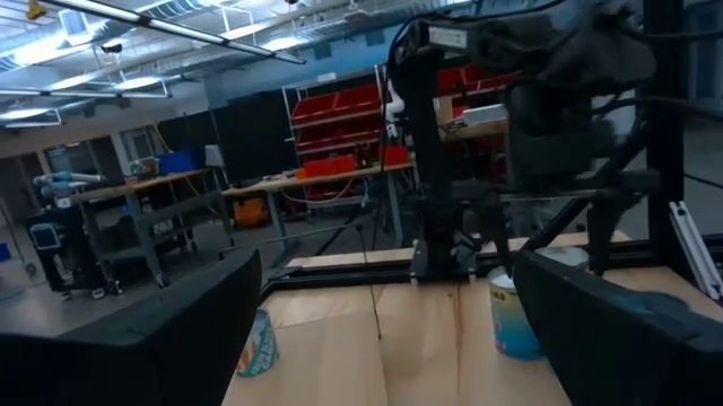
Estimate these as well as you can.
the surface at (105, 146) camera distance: 4918 mm
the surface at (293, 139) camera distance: 3798 mm
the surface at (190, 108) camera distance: 5103 mm
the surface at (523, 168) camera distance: 354 mm
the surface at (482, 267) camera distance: 677 mm
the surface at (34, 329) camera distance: 2898 mm
